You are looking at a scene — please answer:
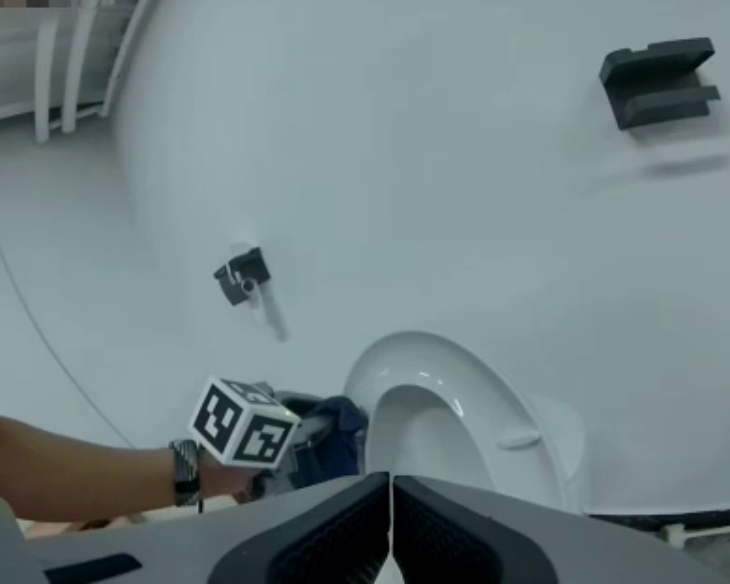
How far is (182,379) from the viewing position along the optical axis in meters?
1.518

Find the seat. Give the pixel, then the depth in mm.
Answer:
[446, 399], 313 mm

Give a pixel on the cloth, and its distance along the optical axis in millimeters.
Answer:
(330, 425), 355 millimeters

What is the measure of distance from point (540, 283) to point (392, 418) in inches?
14.39

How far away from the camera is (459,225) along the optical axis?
53.3 centimetres

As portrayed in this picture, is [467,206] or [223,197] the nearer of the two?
[467,206]

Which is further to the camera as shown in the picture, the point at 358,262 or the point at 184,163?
the point at 184,163

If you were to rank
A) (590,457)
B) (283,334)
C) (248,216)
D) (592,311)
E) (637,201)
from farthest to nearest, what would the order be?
(283,334), (248,216), (590,457), (592,311), (637,201)

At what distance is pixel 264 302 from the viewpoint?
3.197 feet

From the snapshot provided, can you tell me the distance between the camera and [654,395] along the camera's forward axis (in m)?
0.372

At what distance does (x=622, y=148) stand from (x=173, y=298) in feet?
6.384

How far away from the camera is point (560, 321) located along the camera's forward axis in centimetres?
46.5

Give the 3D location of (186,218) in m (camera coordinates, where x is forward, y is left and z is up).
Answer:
(1.134, 0.767, 0.334)

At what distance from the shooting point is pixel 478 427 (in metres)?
0.292

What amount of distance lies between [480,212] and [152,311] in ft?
5.886

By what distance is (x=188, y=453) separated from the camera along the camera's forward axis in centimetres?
24.3

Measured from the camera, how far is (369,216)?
2.111ft

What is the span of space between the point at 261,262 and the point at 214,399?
27.84 inches

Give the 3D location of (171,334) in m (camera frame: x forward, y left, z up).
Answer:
(1.543, 1.175, -0.219)
